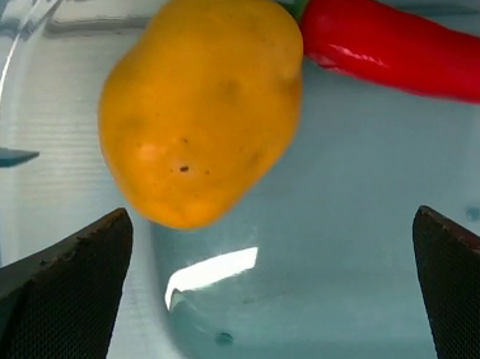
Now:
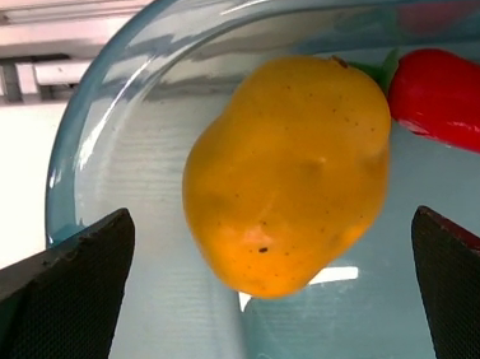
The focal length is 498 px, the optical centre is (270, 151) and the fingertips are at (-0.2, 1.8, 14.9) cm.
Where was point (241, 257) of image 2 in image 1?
[161, 178]
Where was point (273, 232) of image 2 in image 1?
[194, 150]
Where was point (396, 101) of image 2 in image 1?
[307, 34]
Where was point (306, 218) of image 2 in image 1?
[226, 136]
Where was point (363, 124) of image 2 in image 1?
[279, 45]
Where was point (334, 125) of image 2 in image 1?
[252, 44]
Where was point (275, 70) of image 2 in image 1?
out of view
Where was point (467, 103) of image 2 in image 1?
[372, 38]
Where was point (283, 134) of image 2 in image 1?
[204, 51]
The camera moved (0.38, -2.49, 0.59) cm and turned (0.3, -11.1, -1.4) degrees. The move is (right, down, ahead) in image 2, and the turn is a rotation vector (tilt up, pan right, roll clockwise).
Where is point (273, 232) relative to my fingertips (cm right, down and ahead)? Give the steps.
In image 1: (194, 150)
Lens distortion: small
Without the rotation = (194, 150) rotated by (-0.3, 11.1, 1.4) degrees = (291, 152)
Disparity in y = 152 - 232 = -80 px
Pixels from centre = 152 - 151 = 1 px
Depth = (focal length · move down - pixels from centre · move ahead) / disparity = (498 · (-2.49) - 1 · 0.59) / (-80) = (-1240.02 - 0.59) / (-80) = -1240.61 / (-80) = 15.5 cm
Right of the camera = (x - centre x) · depth / focal length = (273 - 270) · 15.5 / 498 = 0.1 cm
Down from the camera = (y - centre y) · depth / focal length = (232 - 151) · 15.5 / 498 = 2.5 cm
From the fingertips = (right, down, depth) - fingertips = (0.1, 2.5, 15.5) - (-0.2, 1.8, 14.9) = (0.3, 0.7, 0.6) cm
If I closed now, would that point be between the fingertips? yes
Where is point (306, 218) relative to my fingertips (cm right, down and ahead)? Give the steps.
In image 1: (226, 136)
Lens distortion: small
Without the rotation = (226, 136) rotated by (-0.3, 11.1, 1.4) degrees = (323, 139)
Disparity in y = 139 - 218 = -79 px
Pixels from centre = 139 - 151 = -12 px
Depth = (focal length · move down - pixels from centre · move ahead) / disparity = (498 · (-2.49) - (-12) · 0.59) / (-79) = (-1240.02 - (-7.08)) / (-79) = -1232.94 / (-79) = 15.6 cm
Right of the camera = (x - centre x) · depth / focal length = (306 - 270) · 15.6 / 498 = 1.1 cm
Down from the camera = (y - centre y) · depth / focal length = (218 - 151) · 15.6 / 498 = 2.1 cm
From the fingertips = (right, down, depth) - fingertips = (1.1, 2.1, 15.6) - (-0.2, 1.8, 14.9) = (1.3, 0.3, 0.7) cm
If I closed now, would that point be between the fingertips? yes
